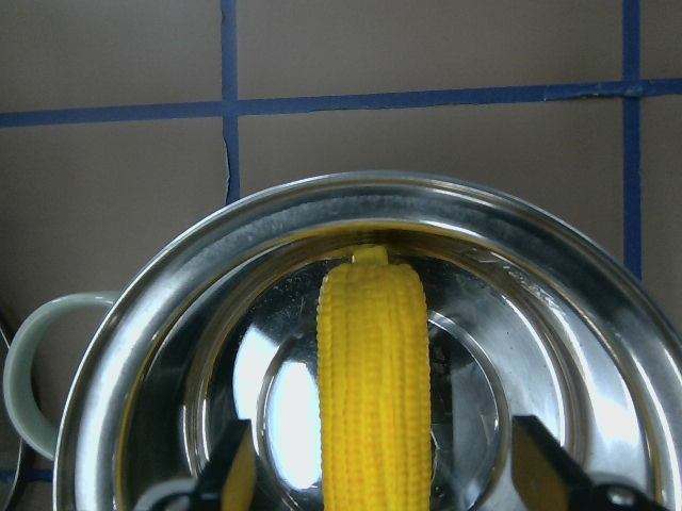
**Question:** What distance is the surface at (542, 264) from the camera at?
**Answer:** about 180 millimetres

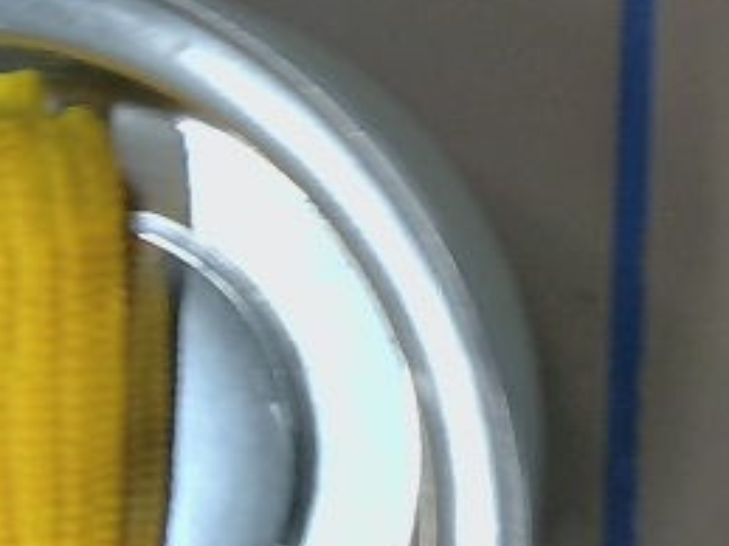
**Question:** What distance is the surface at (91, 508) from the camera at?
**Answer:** about 317 millimetres

